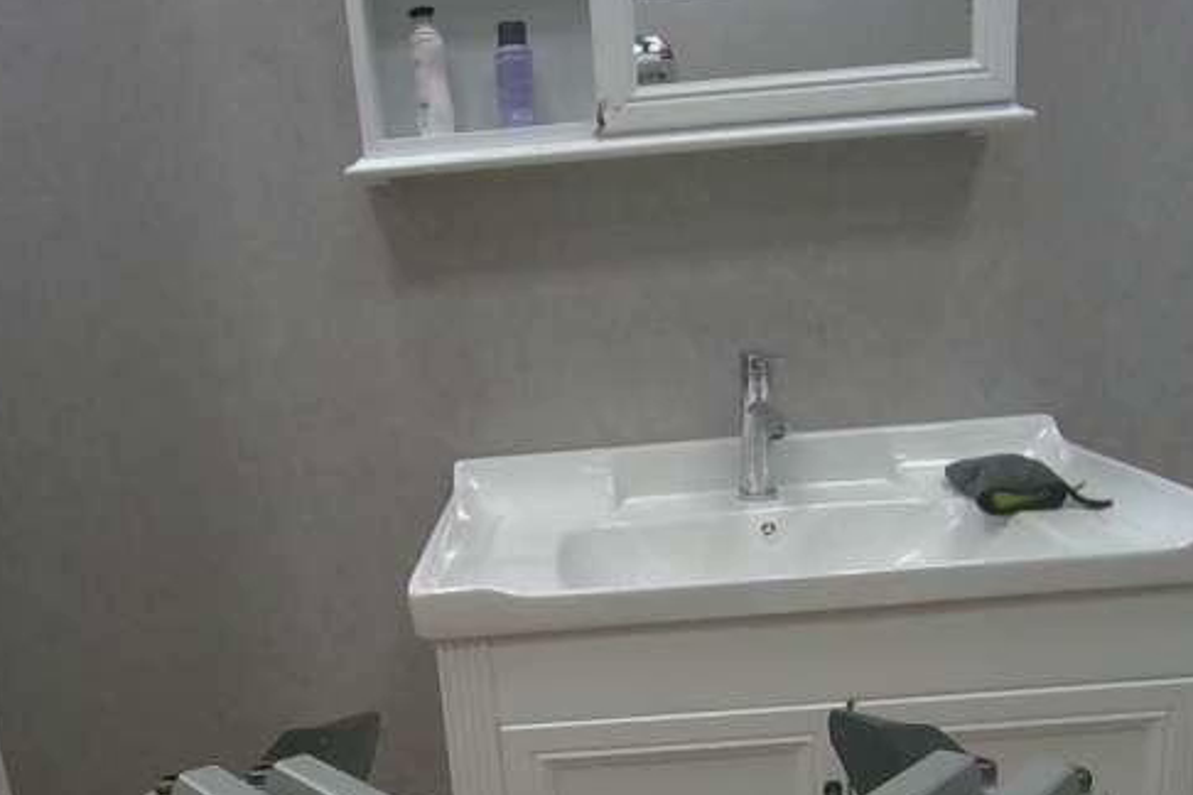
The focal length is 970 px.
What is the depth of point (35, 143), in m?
1.219
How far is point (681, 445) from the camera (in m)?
1.289
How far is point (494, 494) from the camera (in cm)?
127.1
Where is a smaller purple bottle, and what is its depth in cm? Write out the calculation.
Pixel: (516, 67)
Opposite edges: (512, 20), (517, 126)
Apparent size = sqrt((517 - 512)**2 + (126 - 20)**2) = 106 px
True size ~ 11.9 cm
Distance = focal length * true size / apparent size = 970 * 11.9 / 106 = 108.9 cm
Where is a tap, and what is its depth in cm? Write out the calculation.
Pixel: (762, 420)
Opposite edges: (762, 499), (765, 354)
Apparent size = sqrt((765 - 762)**2 + (499 - 354)**2) = 145 px
True size ~ 18.7 cm
Distance = focal length * true size / apparent size = 970 * 18.7 / 145 = 125.1 cm
